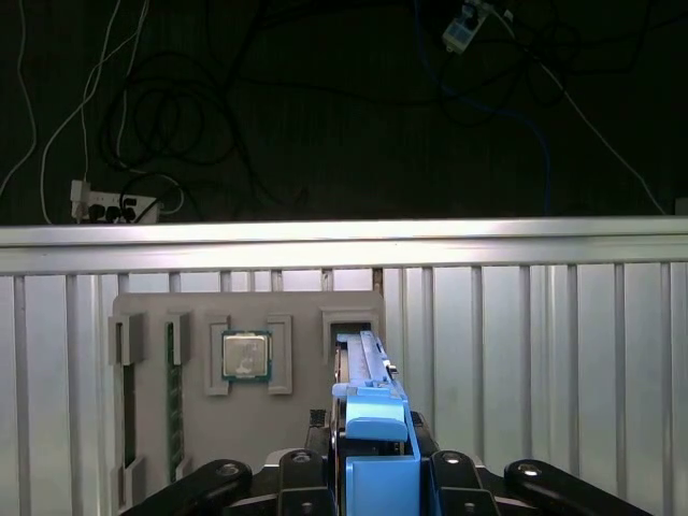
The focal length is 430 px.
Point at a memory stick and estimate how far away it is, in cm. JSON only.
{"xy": [173, 398], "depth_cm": 31.0}
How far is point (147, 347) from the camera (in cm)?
31.8
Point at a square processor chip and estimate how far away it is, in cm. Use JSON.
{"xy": [245, 356], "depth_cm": 31.3}
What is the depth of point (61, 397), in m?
0.329
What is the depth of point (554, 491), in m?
0.096
